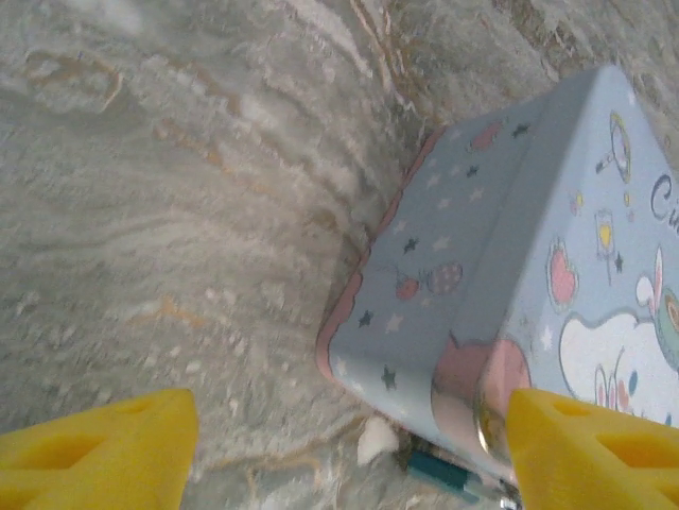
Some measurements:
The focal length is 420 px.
Question: Estimate the sideways and vertical offset of the cartoon tin seen at [499, 266] from the gripper's line of sight.
A. left: 3.8 centimeters and down: 2.3 centimeters
B. right: 3.8 centimeters and down: 2.3 centimeters
C. right: 3.8 centimeters and up: 2.3 centimeters
D. left: 3.8 centimeters and up: 2.3 centimeters
Answer: C

Question: Approach-axis distance from fingertips to the padlock seen at [446, 474], please.
A. 6.8 centimeters
B. 4.3 centimeters
Answer: B

Question: In the wrist view, how should the gripper be shifted to sit in line with the padlock seen at [446, 474]?
A. left: 3.9 centimeters and down: 7.8 centimeters
B. right: 3.9 centimeters and down: 7.8 centimeters
C. right: 3.9 centimeters and up: 7.8 centimeters
D. left: 3.9 centimeters and up: 7.8 centimeters
Answer: B

